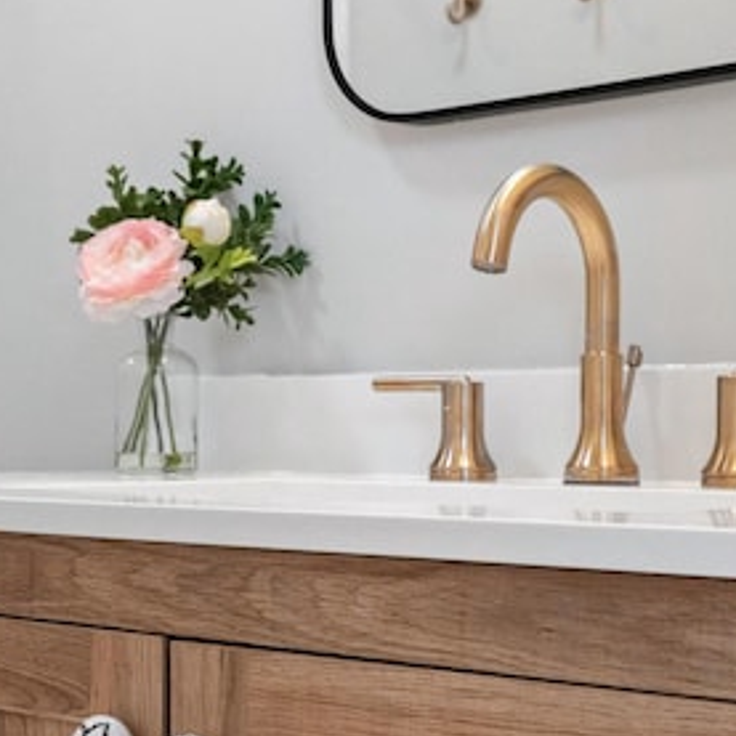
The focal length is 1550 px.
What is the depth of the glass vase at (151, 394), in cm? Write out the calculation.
Opposite edges: (158, 315), (158, 473)
Real size ≈ 13.3 cm
Apparent size = 473 − 315 = 158 px
Depth = focal length × real size ÷ apparent size = 1550 × 13.3 ÷ 158 = 130.5 cm
